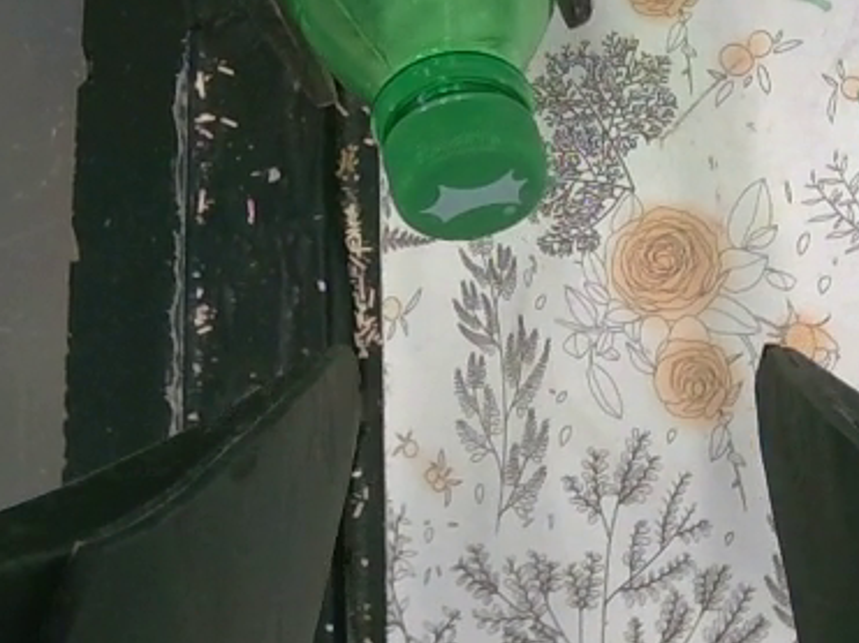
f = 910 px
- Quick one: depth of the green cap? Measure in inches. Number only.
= 6.3
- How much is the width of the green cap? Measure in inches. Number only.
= 1.1
